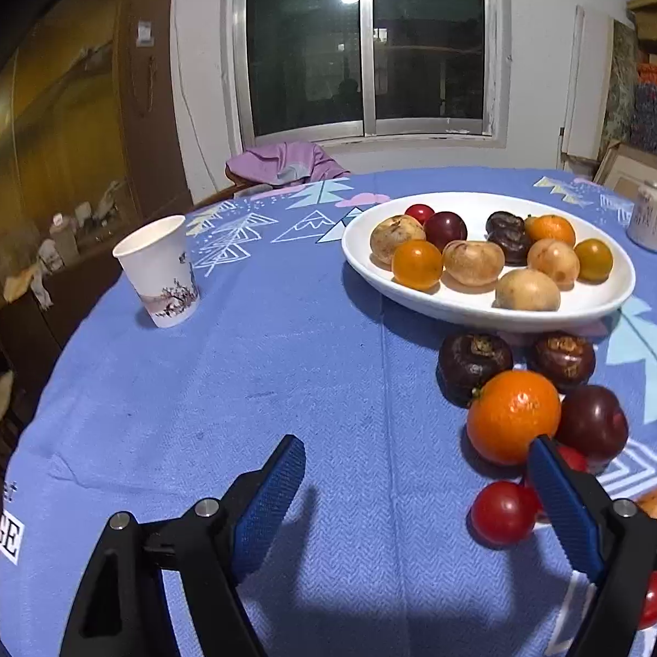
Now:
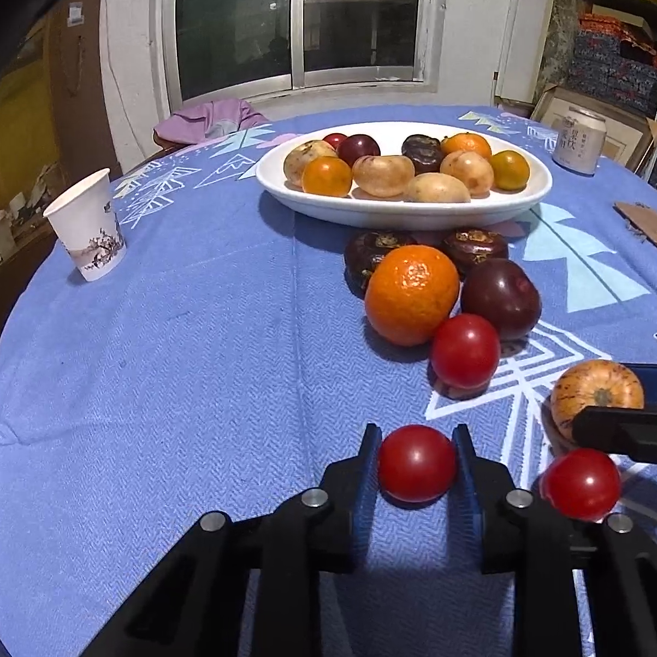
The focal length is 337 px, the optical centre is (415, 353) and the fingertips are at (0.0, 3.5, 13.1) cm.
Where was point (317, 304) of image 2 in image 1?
[409, 407]
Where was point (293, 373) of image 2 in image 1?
[386, 480]
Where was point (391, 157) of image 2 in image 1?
[482, 245]
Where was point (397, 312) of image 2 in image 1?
[506, 444]
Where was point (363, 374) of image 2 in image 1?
[454, 486]
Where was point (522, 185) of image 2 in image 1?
[605, 276]
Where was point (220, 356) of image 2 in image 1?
[308, 448]
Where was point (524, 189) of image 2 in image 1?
[607, 280]
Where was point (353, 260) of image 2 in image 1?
[448, 366]
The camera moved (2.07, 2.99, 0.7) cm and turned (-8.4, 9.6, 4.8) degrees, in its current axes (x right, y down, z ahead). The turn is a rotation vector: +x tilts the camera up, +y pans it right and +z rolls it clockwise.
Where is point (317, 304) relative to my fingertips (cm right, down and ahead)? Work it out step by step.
Same point in image 1: (409, 407)
Lens distortion: small
With the camera's turn undone = (409, 407) rotated by (8.4, -9.6, -4.8) degrees = (355, 360)
Shift in y = 360 - 304 = 56 px
Pixels from centre = 360 - 353 = 7 px
Depth = (focal length · move down - pixels from centre · move ahead) / shift = (337 · 2.99 - 7 · 0.7) / 56 = (1007.63 - 4.9) / 56 = 1002.73 / 56 = 17.9 cm
Right of the camera ≈ -5.5 cm
Down from the camera ≈ -2.7 cm
From the fingertips = (right, down, depth) - fingertips = (-5.5, -2.7, 17.9) - (0.0, 3.5, 13.1) = (-5.5, -6.2, 4.8) cm
Is that point where the fingertips would close? no
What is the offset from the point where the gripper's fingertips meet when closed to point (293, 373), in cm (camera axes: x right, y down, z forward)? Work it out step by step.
Same point in image 1: (386, 480)
Lens distortion: too large to triangulate
Depth by eye ≈ 14.7 cm
Right of the camera ≈ -5.6 cm
Down from the camera ≈ 0.9 cm
From the fingertips = (right, down, depth) - fingertips = (-5.6, 0.9, 14.7) - (0.0, 3.5, 13.1) = (-5.6, -2.6, 1.6) cm
Is that point where the fingertips would close? no
